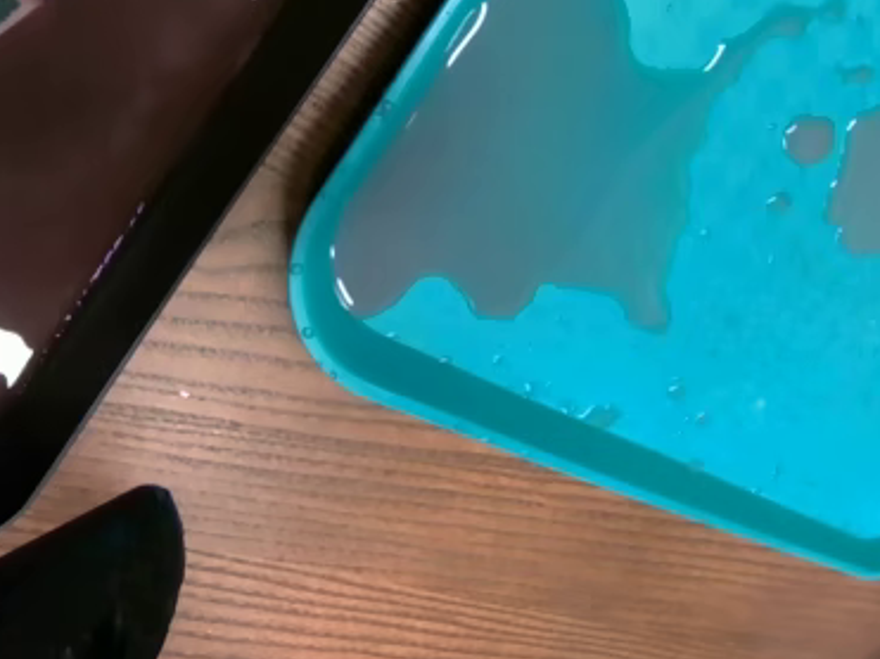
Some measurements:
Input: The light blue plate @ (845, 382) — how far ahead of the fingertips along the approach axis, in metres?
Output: 0.223 metres
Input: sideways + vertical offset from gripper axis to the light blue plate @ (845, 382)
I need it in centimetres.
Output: Right by 13.5 centimetres; down by 13.6 centimetres
